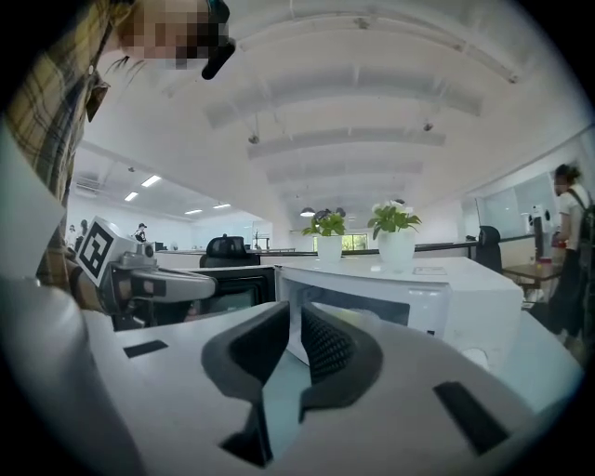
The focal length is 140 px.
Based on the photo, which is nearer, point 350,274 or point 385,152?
point 350,274

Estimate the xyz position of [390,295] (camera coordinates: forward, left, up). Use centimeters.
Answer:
(15.6, -12.1, -8.0)

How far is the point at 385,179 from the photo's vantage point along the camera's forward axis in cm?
428.7

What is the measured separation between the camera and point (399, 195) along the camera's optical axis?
4.597 meters

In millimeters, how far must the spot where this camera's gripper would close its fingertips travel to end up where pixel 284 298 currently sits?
263

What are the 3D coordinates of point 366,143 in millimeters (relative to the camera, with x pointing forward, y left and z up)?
(3077, -1814, 2375)

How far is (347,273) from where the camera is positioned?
20.7 centimetres

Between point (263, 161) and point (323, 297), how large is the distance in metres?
4.222

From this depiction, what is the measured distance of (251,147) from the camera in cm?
322.1

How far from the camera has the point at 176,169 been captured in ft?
6.101

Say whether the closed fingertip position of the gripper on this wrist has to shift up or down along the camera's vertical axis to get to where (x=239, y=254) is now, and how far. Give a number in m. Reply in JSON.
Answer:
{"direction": "down", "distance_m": 0.105}

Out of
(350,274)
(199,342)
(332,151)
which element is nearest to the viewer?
(199,342)

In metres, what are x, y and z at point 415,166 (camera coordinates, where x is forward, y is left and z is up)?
(3.462, -3.784, 2.168)

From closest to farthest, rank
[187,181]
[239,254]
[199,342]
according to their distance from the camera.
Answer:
1. [199,342]
2. [239,254]
3. [187,181]

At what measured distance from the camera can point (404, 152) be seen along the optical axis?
303.5 cm

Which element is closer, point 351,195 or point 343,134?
point 343,134

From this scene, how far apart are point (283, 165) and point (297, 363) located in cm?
445.5

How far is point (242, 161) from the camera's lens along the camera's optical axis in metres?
3.438

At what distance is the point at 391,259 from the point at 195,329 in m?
0.348

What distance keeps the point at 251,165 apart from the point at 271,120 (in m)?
1.694

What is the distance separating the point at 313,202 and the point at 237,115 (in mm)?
4109

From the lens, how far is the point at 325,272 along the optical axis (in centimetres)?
23.7

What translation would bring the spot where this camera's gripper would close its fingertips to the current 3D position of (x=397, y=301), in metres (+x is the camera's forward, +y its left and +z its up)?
(0.042, -0.136, -0.034)

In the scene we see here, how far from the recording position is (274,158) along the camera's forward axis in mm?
3720

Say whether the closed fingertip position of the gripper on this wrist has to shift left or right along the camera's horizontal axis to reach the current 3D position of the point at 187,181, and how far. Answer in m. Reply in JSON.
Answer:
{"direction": "left", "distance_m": 2.076}

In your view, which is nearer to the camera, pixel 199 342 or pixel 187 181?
pixel 199 342

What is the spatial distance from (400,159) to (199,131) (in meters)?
5.143
